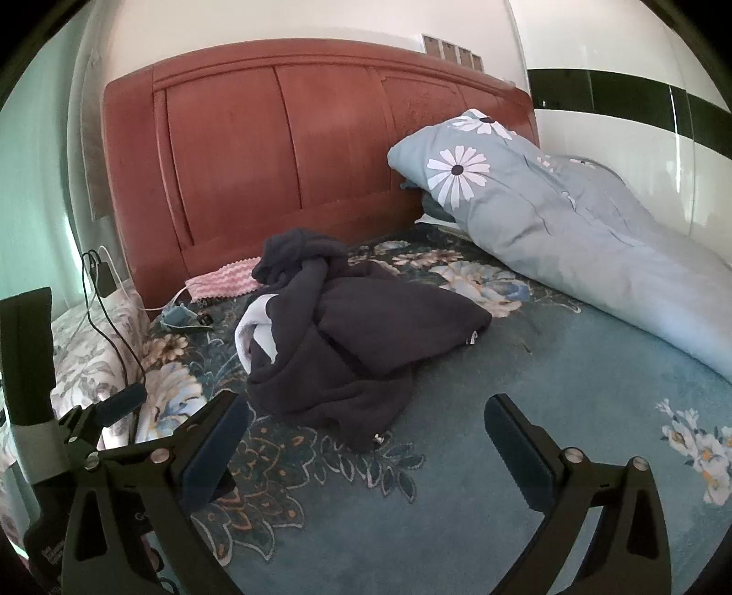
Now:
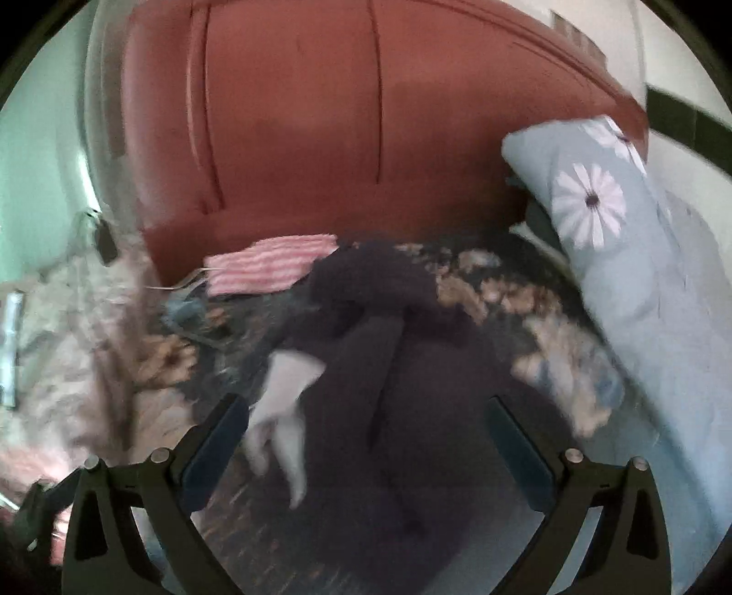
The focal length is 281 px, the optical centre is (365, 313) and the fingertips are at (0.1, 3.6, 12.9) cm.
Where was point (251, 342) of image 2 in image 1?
[228, 323]
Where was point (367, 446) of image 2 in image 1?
[313, 325]
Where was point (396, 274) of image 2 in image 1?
[316, 239]
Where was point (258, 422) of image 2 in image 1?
[240, 331]
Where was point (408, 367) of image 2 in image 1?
[335, 287]
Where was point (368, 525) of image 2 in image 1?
[328, 377]
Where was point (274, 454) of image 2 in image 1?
[254, 351]
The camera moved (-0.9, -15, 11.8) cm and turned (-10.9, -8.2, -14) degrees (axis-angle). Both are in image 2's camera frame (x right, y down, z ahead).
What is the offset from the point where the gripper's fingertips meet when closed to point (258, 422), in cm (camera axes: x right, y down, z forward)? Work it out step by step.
Same point in image 1: (240, 331)
Lens distortion: too large to triangulate
Estimated depth ~ 19.9 cm
Right of the camera ~ -8.5 cm
Down from the camera ~ 8.7 cm
Offset = (right, down, depth) - fingertips = (-8.5, 8.7, 19.9) - (0.1, 3.6, 12.9) = (-8.6, 5.1, 7.0) cm
Between the fingers? no
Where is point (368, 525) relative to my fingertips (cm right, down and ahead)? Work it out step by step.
Same point in image 1: (328, 377)
Lens distortion: too large to triangulate
Estimated depth ~ 15.7 cm
Right of the camera ~ 0.2 cm
Down from the camera ~ 15.0 cm
Offset = (right, down, depth) - fingertips = (0.2, 15.0, 15.7) - (0.1, 3.6, 12.9) = (0.1, 11.4, 2.8) cm
Between the fingers? no
